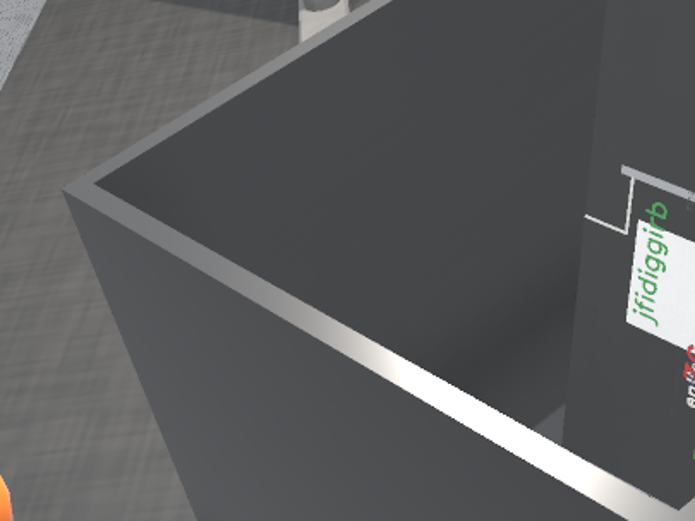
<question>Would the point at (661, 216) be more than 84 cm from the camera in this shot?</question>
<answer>no</answer>
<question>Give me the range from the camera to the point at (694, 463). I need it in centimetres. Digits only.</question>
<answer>44.8</answer>
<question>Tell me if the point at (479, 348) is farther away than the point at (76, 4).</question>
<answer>no</answer>
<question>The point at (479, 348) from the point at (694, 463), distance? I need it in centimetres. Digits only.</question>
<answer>21.5</answer>
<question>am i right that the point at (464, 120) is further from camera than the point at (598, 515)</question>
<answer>yes</answer>
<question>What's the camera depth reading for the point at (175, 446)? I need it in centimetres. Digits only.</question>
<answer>57.0</answer>
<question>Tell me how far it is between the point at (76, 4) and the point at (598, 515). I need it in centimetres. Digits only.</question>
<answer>79.3</answer>
